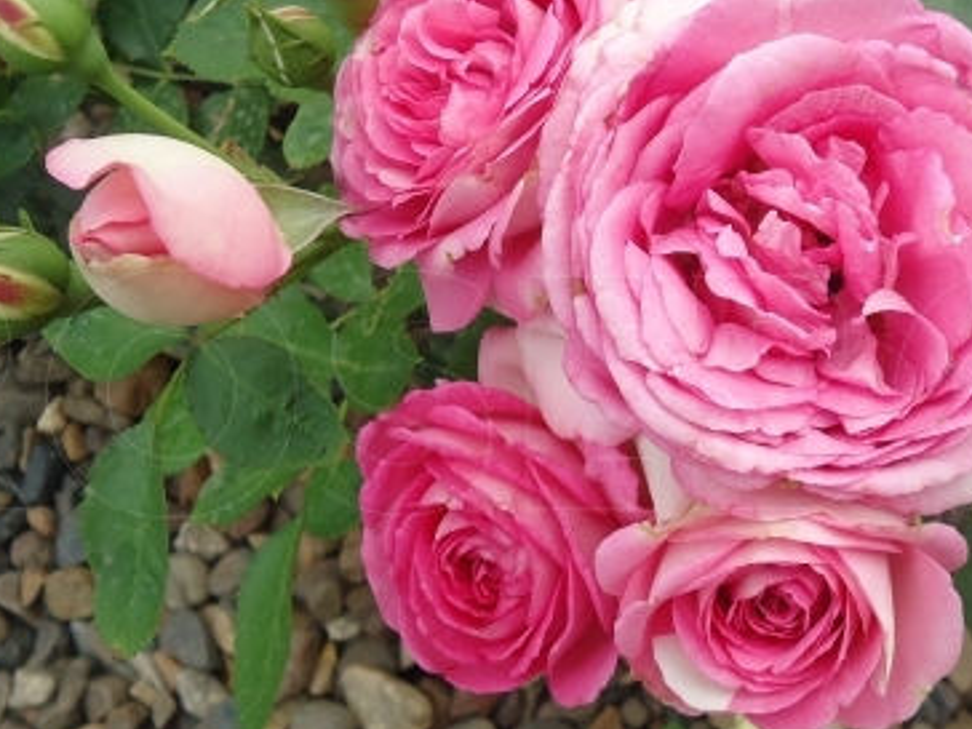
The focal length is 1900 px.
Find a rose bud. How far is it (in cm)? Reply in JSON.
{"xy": [169, 230], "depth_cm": 28.7}
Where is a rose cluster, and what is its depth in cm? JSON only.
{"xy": [767, 297], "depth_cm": 26.8}
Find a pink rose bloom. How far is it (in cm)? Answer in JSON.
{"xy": [805, 241], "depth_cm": 27.6}
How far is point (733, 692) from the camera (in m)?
0.292
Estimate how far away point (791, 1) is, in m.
0.274
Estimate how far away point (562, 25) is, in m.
0.298
